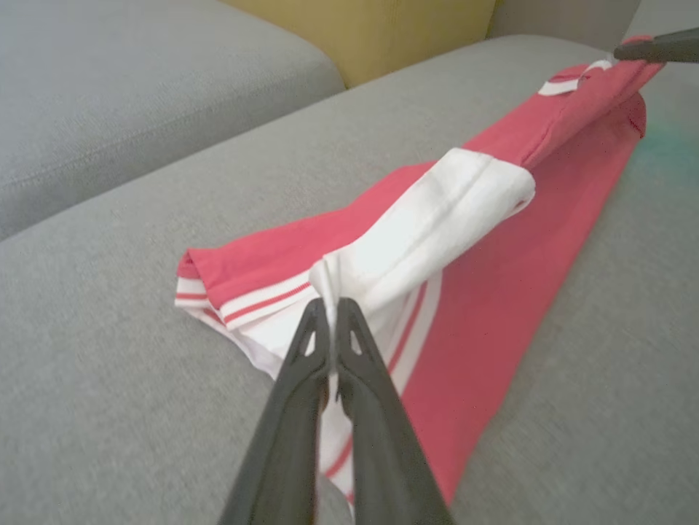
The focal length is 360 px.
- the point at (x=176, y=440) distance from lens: 16.2cm
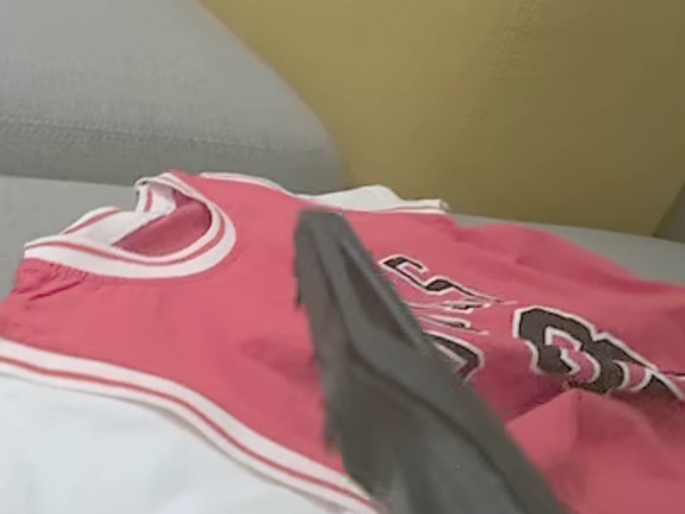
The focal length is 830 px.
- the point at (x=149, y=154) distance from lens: 62.9cm
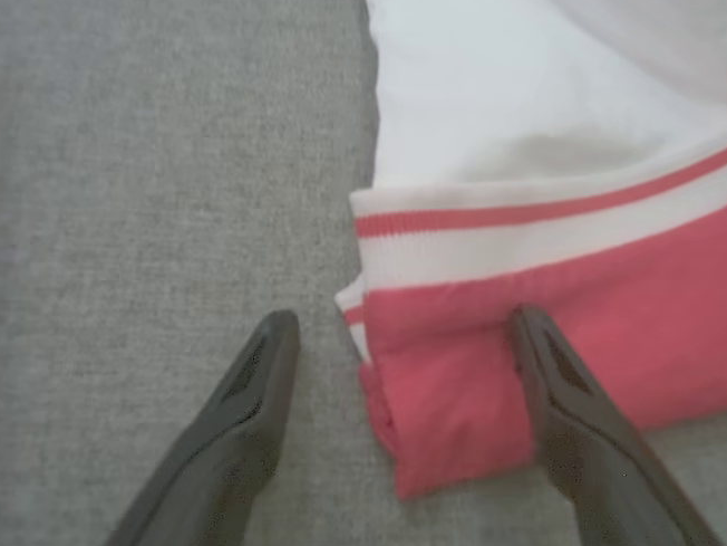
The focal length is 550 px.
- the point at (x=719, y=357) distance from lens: 10.6cm
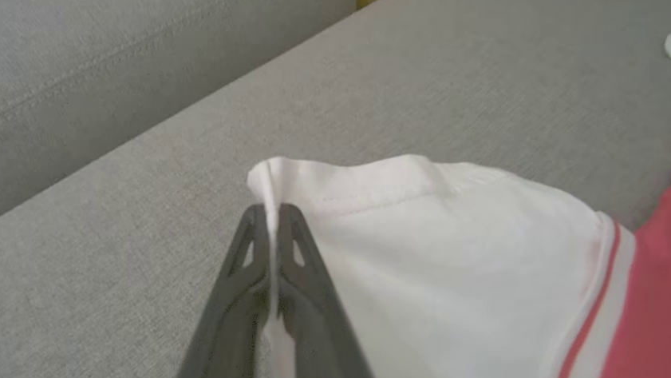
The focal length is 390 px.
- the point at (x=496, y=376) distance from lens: 14.2cm
